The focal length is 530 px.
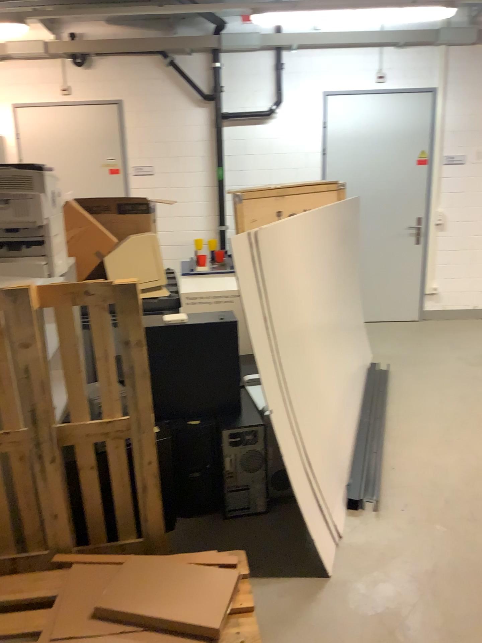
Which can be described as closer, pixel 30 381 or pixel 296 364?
pixel 30 381

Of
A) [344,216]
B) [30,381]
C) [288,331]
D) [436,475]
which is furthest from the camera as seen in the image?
[344,216]

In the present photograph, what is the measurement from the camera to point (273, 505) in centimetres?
260

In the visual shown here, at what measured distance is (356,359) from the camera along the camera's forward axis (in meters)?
4.13

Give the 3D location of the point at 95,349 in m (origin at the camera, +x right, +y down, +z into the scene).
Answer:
(-0.55, 0.13, 2.04)

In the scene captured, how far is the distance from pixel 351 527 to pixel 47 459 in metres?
1.35

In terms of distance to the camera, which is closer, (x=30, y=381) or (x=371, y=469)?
(x=30, y=381)

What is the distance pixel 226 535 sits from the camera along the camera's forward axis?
2.37 m

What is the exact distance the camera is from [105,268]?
3.41m

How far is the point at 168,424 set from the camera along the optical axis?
243 cm

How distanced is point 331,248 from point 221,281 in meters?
0.77

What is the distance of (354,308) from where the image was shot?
430cm

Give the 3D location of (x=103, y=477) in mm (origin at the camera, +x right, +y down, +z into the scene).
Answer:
(-561, 666, 2178)

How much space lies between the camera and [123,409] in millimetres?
2201

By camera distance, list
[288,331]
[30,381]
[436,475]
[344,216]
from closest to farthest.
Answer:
[30,381]
[288,331]
[436,475]
[344,216]

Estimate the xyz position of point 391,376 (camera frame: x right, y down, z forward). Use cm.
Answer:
(118, 49, 415)

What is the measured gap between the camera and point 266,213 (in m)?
3.67

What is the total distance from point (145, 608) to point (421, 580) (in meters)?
1.07

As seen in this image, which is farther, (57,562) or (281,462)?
(281,462)

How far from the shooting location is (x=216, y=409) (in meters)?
2.51

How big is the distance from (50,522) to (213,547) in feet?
2.25

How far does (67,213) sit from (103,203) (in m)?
0.60

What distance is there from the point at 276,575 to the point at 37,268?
165 centimetres
